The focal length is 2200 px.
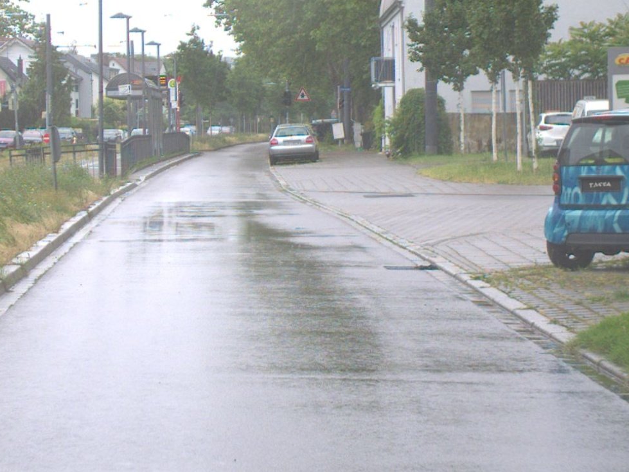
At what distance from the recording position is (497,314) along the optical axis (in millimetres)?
17730

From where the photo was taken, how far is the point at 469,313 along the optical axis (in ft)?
56.7

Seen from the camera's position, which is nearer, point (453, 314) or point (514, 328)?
point (514, 328)

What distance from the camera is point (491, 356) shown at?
14578mm

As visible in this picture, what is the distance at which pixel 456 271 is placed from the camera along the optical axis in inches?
872

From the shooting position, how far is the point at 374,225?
31.2 metres

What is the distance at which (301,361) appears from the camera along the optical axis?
13866 mm

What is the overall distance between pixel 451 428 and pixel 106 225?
20.6 meters

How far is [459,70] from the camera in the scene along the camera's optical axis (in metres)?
72.2

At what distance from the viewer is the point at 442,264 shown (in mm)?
22801

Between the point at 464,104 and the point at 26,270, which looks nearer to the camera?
the point at 26,270

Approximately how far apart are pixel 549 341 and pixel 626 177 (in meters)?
5.71

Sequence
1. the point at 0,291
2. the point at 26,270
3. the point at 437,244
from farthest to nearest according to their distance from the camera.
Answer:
1. the point at 437,244
2. the point at 26,270
3. the point at 0,291

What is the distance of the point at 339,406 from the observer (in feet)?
39.0

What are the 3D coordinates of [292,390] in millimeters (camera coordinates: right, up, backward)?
(-121, -849, -12207)

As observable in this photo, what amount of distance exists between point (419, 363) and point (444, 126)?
202 feet

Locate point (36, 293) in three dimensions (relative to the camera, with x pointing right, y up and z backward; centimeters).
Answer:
(-235, -49, -1853)

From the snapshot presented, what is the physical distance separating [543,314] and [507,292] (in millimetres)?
1890

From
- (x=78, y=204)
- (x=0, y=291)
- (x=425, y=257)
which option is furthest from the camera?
(x=78, y=204)

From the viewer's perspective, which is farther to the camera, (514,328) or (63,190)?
(63,190)

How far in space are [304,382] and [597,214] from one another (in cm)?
882

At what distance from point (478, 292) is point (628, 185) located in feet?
7.76

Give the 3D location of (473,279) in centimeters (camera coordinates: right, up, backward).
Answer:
(152, -41, -2131)
